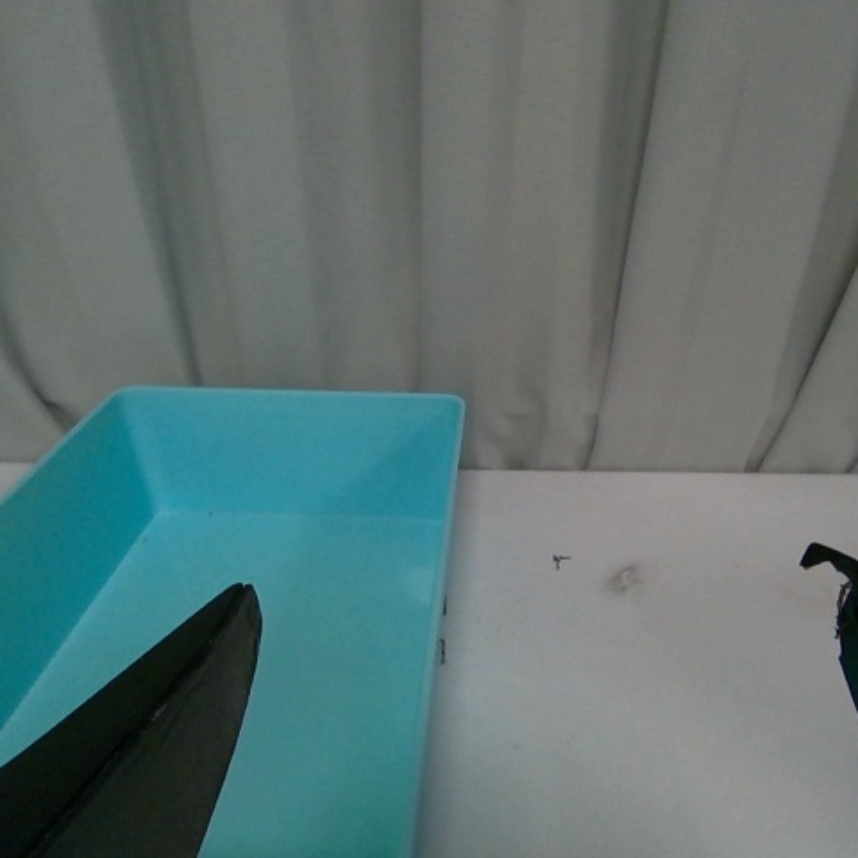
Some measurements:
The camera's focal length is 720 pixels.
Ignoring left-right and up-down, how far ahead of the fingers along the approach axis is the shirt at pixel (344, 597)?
I'd need a view that shows the shirt, and this one doesn't.

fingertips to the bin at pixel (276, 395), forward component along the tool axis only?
~35.3 centimeters

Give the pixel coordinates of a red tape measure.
I can't spot any red tape measure.

